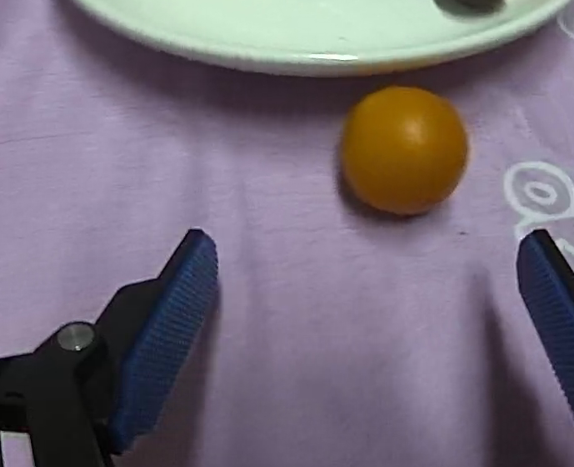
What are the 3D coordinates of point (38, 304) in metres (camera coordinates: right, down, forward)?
(-0.076, 0.026, 0.145)

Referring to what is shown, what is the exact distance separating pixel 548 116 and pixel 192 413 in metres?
0.154

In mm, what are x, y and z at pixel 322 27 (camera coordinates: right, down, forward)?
(12, -74, 173)

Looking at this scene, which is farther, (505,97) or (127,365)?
(505,97)

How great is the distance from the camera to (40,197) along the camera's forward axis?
15.7 cm

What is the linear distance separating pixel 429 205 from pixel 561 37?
0.108 m

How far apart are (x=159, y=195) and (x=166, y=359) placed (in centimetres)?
7.3

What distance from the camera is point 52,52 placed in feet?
0.583

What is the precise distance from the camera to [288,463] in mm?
129

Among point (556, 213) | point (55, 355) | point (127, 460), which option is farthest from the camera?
point (556, 213)

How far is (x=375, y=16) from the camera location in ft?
0.570

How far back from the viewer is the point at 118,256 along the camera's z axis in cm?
15.1

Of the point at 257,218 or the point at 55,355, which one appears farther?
the point at 257,218

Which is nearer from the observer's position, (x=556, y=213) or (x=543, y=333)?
(x=543, y=333)

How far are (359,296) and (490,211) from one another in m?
0.050

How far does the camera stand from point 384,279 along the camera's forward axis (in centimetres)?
14.7

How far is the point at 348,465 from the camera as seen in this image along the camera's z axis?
12.9 cm

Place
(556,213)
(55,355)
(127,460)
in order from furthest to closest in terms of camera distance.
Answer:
(556,213) > (127,460) > (55,355)

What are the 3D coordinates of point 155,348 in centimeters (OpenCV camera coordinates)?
(-2.4, 2.2, 9.2)

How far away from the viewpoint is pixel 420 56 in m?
0.133

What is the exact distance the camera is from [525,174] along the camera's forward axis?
15.7cm

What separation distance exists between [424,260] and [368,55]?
2.45 inches
